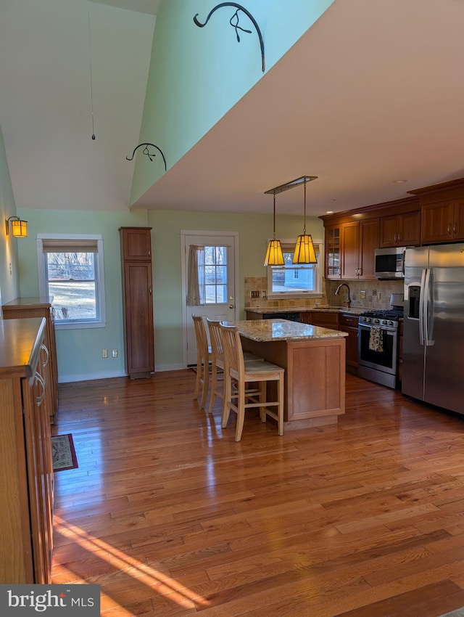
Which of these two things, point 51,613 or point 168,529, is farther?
point 168,529

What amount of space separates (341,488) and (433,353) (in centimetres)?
211

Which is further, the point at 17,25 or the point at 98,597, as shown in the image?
the point at 17,25

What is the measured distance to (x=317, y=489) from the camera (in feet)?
9.30

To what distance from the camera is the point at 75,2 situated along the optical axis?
11.7 feet

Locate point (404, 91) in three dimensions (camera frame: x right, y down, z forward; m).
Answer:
(0.85, -1.06, 2.05)

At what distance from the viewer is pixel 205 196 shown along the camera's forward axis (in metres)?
4.89

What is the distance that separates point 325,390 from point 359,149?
84.8 inches

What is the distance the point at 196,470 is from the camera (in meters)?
3.12

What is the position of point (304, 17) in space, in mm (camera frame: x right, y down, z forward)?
(269, -1077, 1545)

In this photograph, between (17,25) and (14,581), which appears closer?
(14,581)

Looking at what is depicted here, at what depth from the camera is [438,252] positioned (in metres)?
4.18

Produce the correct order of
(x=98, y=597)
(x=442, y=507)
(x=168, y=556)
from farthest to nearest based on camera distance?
1. (x=442, y=507)
2. (x=168, y=556)
3. (x=98, y=597)

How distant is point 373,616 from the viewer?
70.3 inches

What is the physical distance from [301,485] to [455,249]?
8.77ft

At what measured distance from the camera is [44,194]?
5223mm

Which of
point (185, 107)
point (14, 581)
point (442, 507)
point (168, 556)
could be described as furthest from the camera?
point (185, 107)

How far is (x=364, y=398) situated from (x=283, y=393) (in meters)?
1.52

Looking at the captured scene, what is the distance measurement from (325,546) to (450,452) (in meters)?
1.73

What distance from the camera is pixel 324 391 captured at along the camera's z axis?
13.0ft

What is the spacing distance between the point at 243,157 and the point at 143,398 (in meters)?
2.99

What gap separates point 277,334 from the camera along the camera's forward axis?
383 centimetres

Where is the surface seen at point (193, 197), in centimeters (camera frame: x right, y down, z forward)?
(-46, -132, 499)
